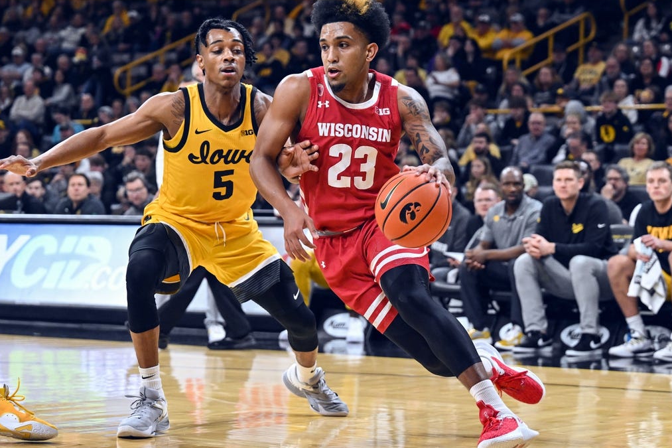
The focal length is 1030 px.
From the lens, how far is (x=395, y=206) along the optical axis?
165 inches

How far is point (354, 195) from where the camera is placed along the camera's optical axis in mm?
4715

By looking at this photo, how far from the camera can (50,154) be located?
497 cm

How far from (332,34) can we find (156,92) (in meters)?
13.1

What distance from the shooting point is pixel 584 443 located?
15.2ft

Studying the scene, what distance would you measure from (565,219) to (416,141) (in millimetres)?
4445

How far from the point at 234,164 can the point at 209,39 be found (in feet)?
2.14

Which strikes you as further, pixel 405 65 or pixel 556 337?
pixel 405 65

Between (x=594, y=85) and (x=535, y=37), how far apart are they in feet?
5.62

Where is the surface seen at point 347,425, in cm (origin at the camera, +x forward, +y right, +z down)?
(509, 6, 100)

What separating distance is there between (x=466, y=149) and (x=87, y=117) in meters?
6.89

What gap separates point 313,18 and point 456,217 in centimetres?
515

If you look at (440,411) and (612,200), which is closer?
(440,411)

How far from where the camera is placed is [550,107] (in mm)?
13567

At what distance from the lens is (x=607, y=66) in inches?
533

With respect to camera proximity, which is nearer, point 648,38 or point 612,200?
point 612,200

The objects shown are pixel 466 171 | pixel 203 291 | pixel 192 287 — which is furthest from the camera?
pixel 466 171

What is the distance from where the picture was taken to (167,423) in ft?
16.0

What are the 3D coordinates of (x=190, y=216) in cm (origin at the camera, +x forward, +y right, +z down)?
(519, -73, -4)

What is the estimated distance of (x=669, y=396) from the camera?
617 cm

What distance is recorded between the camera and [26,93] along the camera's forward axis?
681 inches

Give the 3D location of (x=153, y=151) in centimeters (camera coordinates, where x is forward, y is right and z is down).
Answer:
(1374, -245, -97)

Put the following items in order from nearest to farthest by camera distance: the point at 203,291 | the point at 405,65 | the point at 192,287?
the point at 192,287 < the point at 203,291 < the point at 405,65
